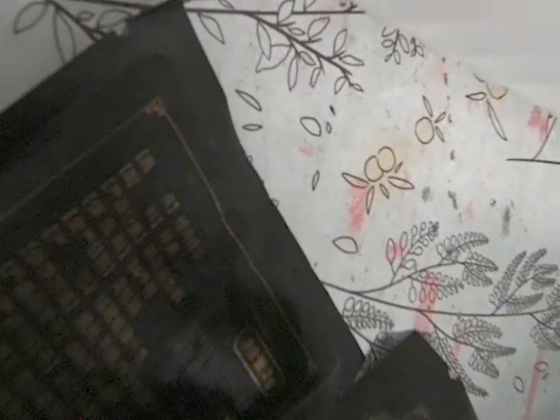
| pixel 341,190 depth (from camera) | 11.2 centimeters |
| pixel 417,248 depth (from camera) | 12.6 centimeters |
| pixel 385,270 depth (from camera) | 12.1 centimeters |
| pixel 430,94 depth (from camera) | 12.2 centimeters |
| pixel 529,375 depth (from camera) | 15.4 centimeters |
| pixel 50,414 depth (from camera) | 8.0 centimeters |
